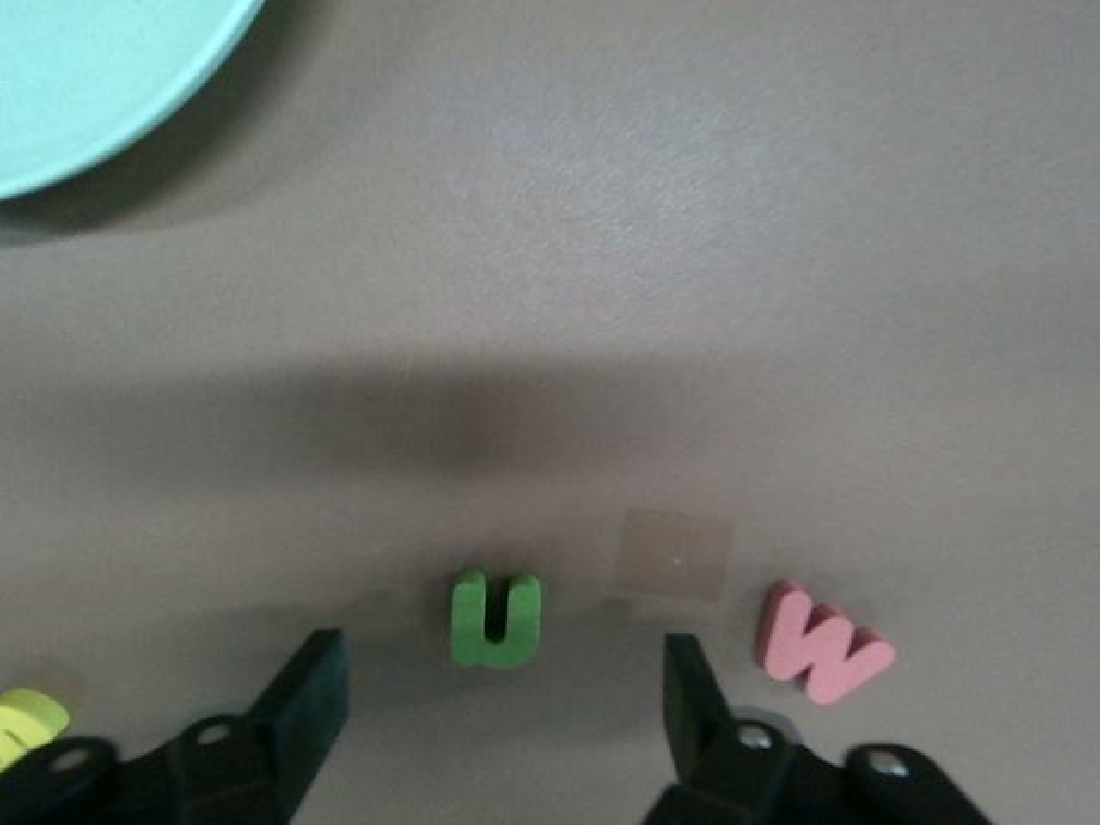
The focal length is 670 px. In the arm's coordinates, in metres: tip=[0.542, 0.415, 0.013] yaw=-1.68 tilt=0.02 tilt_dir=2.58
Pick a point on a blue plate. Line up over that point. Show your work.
Blue plate: pixel (93, 69)
Going straight down, the gripper lands at: (512, 640)
Gap right in the image ~ -0.097 m
Gap up in the image ~ 0.143 m
Image right, in the arm's axes = (cos(yaw), sin(yaw)) = (cos(-1.68), sin(-1.68)) = (-0.109, -0.994)
Image up, in the arm's axes = (-sin(yaw), cos(yaw)) = (0.994, -0.109)
Move = gap right * image right + gap up * image up = -0.097 * (-0.109, -0.994) + 0.143 * (0.994, -0.109) = (0.153, 0.081) m
Target = tip + move = (0.542, 0.415) + (0.153, 0.081) = (0.695, 0.496) m
Length of the move = sqrt(0.153**2 + 0.081**2) = 0.173 m
Lined up already (within 0.02 m)? 0.173 >= 0.02, so no
